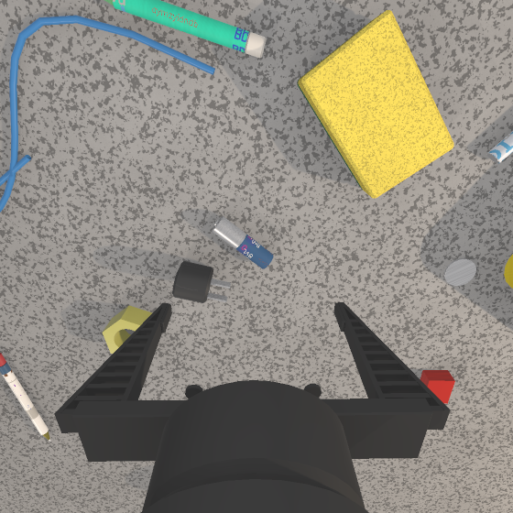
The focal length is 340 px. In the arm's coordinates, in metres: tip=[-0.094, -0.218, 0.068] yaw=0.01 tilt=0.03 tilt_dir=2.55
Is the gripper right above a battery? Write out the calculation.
Battery: at (242, 242)
Spot straight below the gripper: (255, 233)
Offset right in the picture ≈ -0.010 m
Offset up in the picture ≈ -0.002 m
Picture right, in the arm's axes = (cos(yaw), sin(yaw)) = (cos(0.01), sin(0.01)) = (1.000, 0.010)
Picture up, in the arm's axes = (-sin(yaw), cos(yaw)) = (-0.010, 1.000)
Move = offset right × picture right + offset up × picture up = -0.010 × (1.000, 0.010) + (-0.002) × (-0.010, 1.000) = (-0.010, -0.002) m
Target = tip + move = (-0.094, -0.218) + (-0.010, -0.002) = (-0.104, -0.220) m
Length of the move = √((-0.010)² + (-0.002)²) = 0.010 m
Lined up (within 0.02 m)? 0.010 < 0.02, so yes
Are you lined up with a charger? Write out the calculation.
Charger: at (197, 283)
Spot straight below the gripper: (255, 233)
Offset right in the picture ≈ -0.042 m
Offset up in the picture ≈ -0.028 m
Picture right, in the arm's axes = (cos(yaw), sin(yaw)) = (cos(0.01), sin(0.01)) = (1.000, 0.010)
Picture up, in the arm's axes = (-sin(yaw), cos(yaw)) = (-0.010, 1.000)
Move = offset right × picture right + offset up × picture up = -0.042 × (1.000, 0.010) + (-0.028) × (-0.010, 1.000) = (-0.042, -0.028) m
Target = tip + move = (-0.094, -0.218) + (-0.042, -0.028) = (-0.136, -0.246) m
Length of the move = √((-0.042)² + (-0.028)²) = 0.050 m
Lined up (within 0.02 m)? 0.050 ≥ 0.02, so no
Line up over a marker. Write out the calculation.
Marker: at (194, 25)
Spot straight below the gripper: (255, 233)
Offset right in the picture ≈ -0.036 m
Offset up in the picture ≈ 0.132 m
Picture right, in the arm's axes = (cos(yaw), sin(yaw)) = (cos(0.01), sin(0.01)) = (1.000, 0.010)
Picture up, in the arm's axes = (-sin(yaw), cos(yaw)) = (-0.010, 1.000)
Move = offset right × picture right + offset up × picture up = -0.036 × (1.000, 0.010) + 0.132 × (-0.010, 1.000) = (-0.037, 0.132) m
Target = tip + move = (-0.094, -0.218) + (-0.037, 0.132) = (-0.131, -0.086) m
Length of the move = √((-0.037)² + 0.132²) = 0.137 m
Already lined up (within 0.02 m)? 0.137 ≥ 0.02, so no
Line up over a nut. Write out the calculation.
Nut: at (124, 321)
Spot straight below the gripper: (255, 233)
Offset right in the picture ≈ -0.107 m
Offset up in the picture ≈ -0.070 m
Picture right, in the arm's axes = (cos(yaw), sin(yaw)) = (cos(0.01), sin(0.01)) = (1.000, 0.010)
Picture up, in the arm's axes = (-sin(yaw), cos(yaw)) = (-0.010, 1.000)
Move = offset right × picture right + offset up × picture up = -0.107 × (1.000, 0.010) + (-0.070) × (-0.010, 1.000) = (-0.106, -0.071) m
Target = tip + move = (-0.094, -0.218) + (-0.106, -0.071) = (-0.200, -0.289) m
Length of the move = √((-0.106)² + (-0.071)²) = 0.128 m
Already lined up (within 0.02 m)? 0.128 ≥ 0.02, so no
